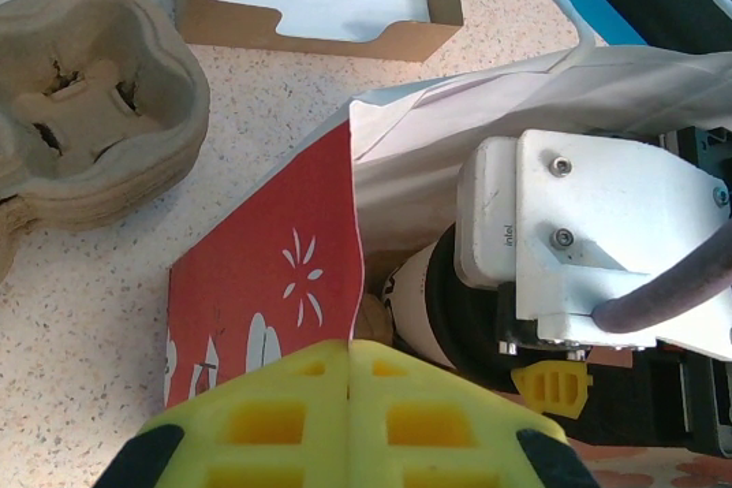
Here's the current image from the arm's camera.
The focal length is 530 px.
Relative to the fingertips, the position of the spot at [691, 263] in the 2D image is higher.
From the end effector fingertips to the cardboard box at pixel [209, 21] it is 300mm.
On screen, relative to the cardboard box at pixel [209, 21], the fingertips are lower.
